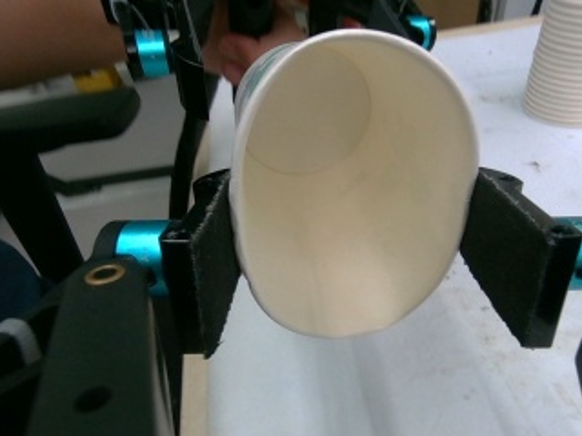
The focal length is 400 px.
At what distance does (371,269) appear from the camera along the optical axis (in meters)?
0.111

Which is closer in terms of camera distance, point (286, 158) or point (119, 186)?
point (286, 158)

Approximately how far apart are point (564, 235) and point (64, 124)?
42.6 cm

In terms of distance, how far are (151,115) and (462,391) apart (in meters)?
2.201

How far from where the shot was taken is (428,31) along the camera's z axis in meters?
0.151

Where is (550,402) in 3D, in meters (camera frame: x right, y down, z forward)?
(0.117, 0.083, 0.169)

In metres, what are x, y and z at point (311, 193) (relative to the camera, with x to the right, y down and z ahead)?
(0.008, -0.009, 0.138)

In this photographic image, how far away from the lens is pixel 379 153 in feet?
0.417

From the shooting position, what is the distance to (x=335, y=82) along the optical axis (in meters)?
0.118

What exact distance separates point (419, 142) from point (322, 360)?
137 millimetres

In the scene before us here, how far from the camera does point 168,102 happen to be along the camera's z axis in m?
2.219

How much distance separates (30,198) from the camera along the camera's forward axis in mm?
461

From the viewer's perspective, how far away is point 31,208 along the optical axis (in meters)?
0.469

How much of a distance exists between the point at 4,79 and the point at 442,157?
0.370 meters

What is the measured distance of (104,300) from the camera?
63 mm

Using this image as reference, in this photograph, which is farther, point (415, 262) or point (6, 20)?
point (6, 20)

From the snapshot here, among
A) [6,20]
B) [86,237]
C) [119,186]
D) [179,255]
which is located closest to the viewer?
[179,255]
